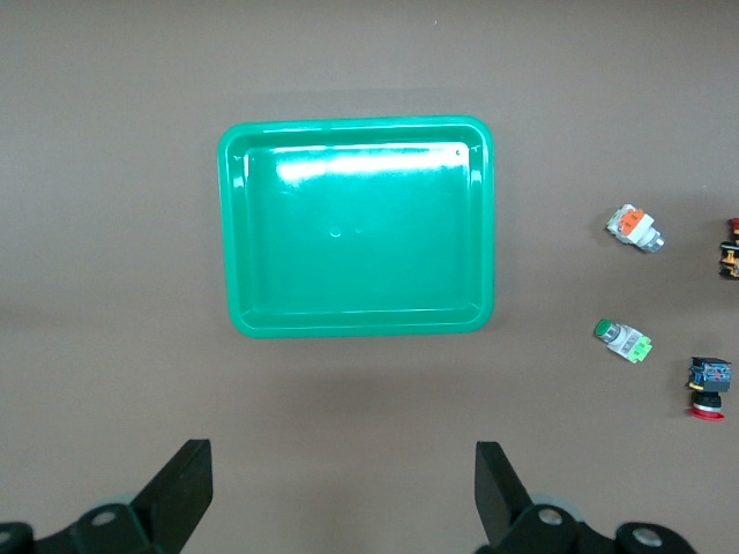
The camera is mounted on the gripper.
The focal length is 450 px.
From the fingertips, how far forward (along the gripper axis) is the green tray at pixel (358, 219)? [centimetres] 42.0 cm
Is the arm lined up on the green tray, give or take 5 cm? True or false? false
